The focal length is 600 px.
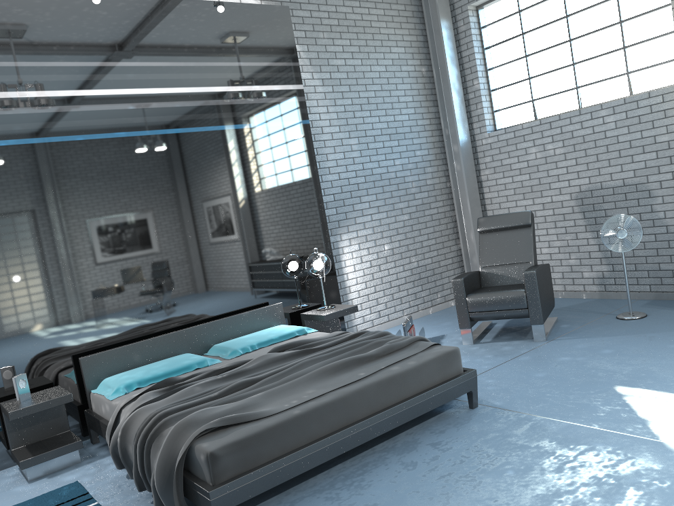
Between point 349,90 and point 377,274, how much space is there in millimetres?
2053

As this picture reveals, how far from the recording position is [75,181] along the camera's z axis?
15.5 ft

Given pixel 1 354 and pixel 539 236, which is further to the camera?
pixel 539 236

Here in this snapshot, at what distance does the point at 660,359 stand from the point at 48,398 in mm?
4281

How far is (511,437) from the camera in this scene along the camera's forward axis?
3.42 meters

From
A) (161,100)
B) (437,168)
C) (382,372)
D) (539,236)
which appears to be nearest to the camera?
(382,372)

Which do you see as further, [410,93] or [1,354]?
[410,93]

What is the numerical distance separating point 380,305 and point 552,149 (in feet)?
8.34

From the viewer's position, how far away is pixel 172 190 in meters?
5.20

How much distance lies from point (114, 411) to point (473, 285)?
335 cm

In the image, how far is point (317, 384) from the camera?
3580 millimetres

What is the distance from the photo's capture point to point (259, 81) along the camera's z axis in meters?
5.77

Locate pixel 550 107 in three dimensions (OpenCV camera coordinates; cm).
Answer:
(238, -162, 670)

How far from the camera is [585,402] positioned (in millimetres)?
3724

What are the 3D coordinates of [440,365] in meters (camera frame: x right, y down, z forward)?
(0.65, 0.71, 3.79)

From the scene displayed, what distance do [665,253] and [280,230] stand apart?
3.72 m

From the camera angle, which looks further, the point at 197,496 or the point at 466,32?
the point at 466,32

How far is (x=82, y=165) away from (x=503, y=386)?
3.63m

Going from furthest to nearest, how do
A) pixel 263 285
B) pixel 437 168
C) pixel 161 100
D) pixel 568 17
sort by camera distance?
pixel 437 168 → pixel 568 17 → pixel 263 285 → pixel 161 100

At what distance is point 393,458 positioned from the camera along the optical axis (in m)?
3.41

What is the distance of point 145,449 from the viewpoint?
3.28m

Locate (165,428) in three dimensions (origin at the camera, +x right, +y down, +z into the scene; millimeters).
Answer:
(-945, 964, 3311)

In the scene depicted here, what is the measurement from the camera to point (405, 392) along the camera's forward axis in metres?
3.60
